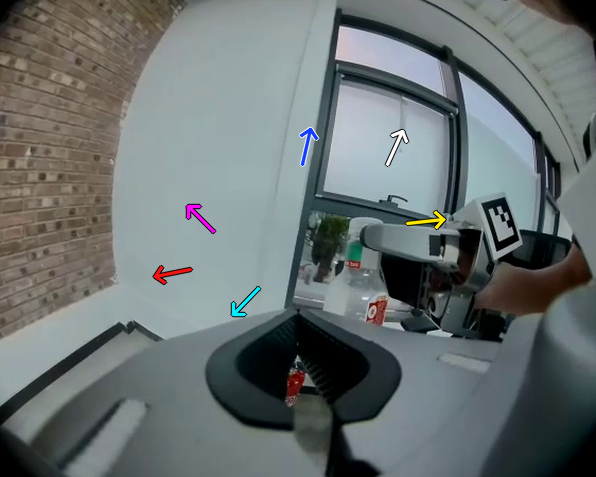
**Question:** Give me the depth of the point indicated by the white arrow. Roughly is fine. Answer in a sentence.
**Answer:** I'd estimate 29in.

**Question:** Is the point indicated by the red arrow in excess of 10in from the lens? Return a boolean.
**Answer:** True

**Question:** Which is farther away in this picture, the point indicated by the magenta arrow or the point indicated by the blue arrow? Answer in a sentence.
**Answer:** The point indicated by the magenta arrow is the farther one.

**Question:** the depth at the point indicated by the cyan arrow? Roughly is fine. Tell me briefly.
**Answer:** Approximately 27in.

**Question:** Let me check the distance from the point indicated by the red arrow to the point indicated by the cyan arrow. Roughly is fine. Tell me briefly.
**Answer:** 20in

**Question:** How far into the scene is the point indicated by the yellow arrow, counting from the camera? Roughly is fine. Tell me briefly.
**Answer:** Close to 7in.

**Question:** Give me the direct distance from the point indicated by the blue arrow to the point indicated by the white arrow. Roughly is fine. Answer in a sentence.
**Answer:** They're about 27in apart.

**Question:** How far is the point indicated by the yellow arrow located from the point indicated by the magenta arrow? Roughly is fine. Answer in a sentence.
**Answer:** The distance is about 31in.

